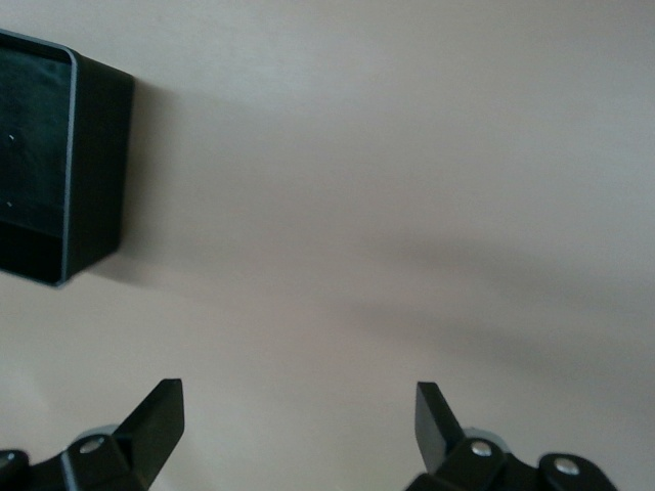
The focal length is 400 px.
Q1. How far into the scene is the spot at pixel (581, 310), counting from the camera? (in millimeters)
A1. 438 mm.

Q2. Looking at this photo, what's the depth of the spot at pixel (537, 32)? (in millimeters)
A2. 385 mm.

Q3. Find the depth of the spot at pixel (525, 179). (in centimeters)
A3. 41.6 cm.

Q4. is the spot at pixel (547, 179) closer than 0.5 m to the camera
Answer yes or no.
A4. Yes.

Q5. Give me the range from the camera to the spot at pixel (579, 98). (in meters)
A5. 0.393 m.

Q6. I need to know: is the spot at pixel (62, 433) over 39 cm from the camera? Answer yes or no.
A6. Yes.

